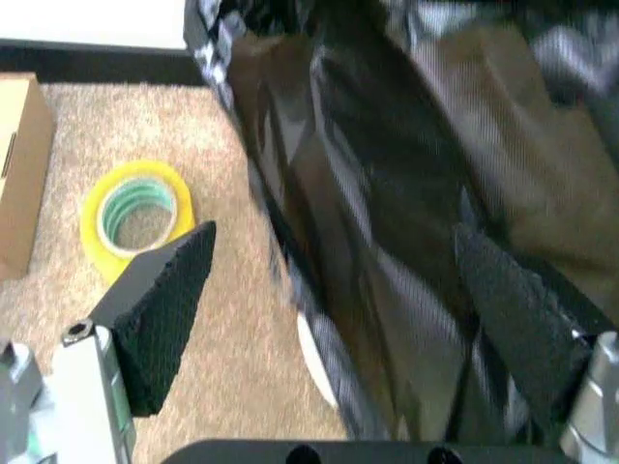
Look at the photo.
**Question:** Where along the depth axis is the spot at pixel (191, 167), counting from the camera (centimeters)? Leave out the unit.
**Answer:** 46.0

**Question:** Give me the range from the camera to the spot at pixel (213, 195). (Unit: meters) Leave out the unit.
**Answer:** 0.448

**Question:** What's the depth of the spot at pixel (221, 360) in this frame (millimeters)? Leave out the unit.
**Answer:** 366

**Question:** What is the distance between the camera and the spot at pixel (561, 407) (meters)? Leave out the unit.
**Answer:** 0.073

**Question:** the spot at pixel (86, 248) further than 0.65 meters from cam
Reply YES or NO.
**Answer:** NO.

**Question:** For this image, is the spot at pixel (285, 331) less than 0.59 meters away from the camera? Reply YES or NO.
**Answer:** YES.

